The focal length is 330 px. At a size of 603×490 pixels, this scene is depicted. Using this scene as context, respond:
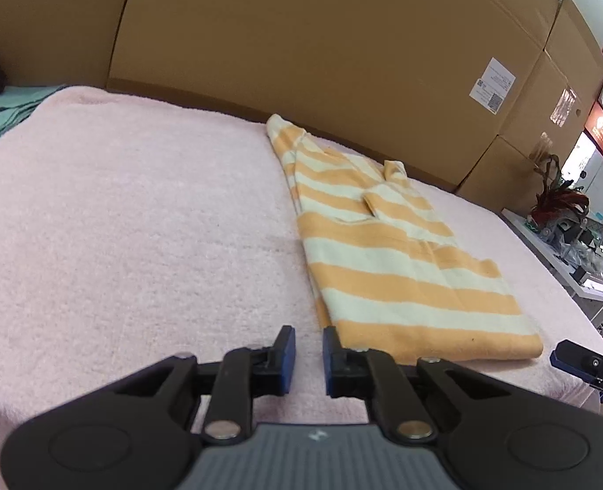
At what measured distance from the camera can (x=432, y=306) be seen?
0.199 meters

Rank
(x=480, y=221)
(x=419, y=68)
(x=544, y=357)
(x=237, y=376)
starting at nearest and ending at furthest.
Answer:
(x=237, y=376), (x=544, y=357), (x=419, y=68), (x=480, y=221)

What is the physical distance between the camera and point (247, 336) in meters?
0.160

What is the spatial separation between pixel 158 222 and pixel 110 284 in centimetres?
6.6

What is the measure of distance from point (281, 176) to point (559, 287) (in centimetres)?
47.2

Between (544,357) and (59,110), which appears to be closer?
(544,357)

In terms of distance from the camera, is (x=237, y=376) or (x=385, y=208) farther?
(x=385, y=208)

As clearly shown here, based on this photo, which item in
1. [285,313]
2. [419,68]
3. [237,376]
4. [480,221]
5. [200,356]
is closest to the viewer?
[237,376]

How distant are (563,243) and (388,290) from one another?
0.643 metres

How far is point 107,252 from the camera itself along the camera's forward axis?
0.550ft

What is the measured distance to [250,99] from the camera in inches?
17.59

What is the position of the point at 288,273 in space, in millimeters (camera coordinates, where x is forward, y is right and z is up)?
(213, -9, -18)

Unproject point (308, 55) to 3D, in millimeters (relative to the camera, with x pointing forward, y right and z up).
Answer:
(414, 6, 271)

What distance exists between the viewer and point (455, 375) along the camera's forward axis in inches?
3.13

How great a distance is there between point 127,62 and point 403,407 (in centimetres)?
51.0

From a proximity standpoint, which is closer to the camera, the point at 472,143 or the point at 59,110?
the point at 59,110

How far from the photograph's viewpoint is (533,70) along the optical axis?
0.440 m

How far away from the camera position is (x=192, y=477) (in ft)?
0.144

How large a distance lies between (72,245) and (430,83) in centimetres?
51.8

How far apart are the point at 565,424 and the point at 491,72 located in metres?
0.589

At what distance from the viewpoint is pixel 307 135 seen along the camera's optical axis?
434mm

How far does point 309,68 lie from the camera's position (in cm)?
42.7

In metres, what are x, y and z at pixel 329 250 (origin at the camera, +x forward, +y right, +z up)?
(0.215, 0.018, -0.003)
